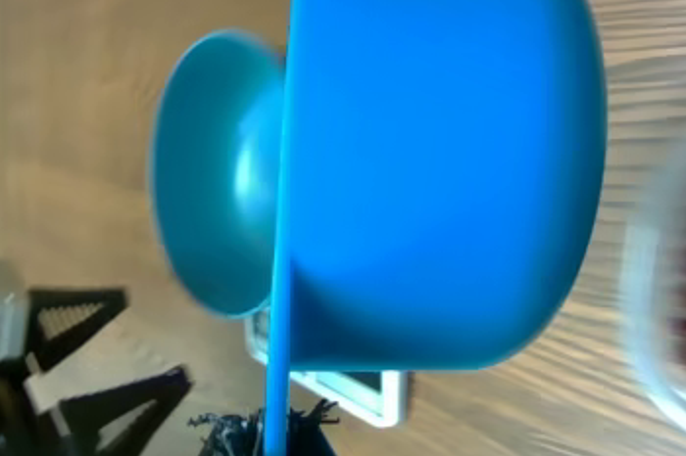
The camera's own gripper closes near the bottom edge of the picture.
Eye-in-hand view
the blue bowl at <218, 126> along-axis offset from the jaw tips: 35.9 cm
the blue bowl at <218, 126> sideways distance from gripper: left: 4.9 cm
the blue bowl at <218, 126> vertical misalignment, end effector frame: down: 5.5 cm
